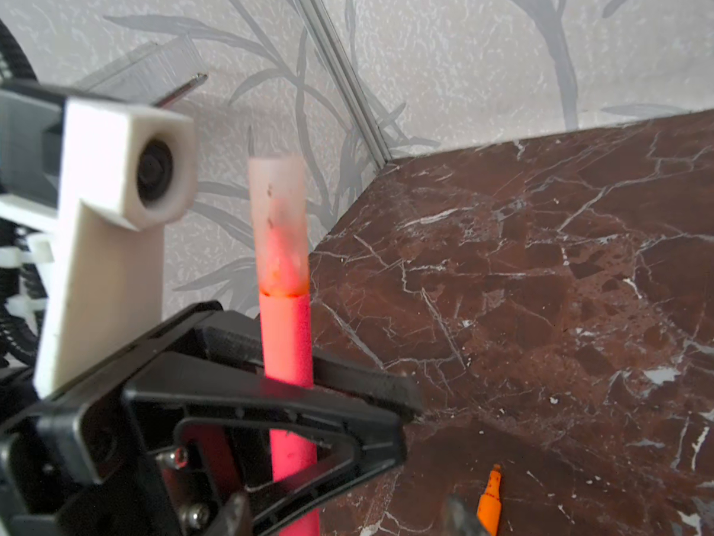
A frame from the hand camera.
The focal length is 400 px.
Hand frame: the pink pen near x=277, y=192's up/down offset from the tool axis?

0.059m up

Is the target, the pink pen near x=277, y=192, left or right of where the fingers are?

left

What's the distance from my viewpoint to the pink pen near x=277, y=192?

0.108m

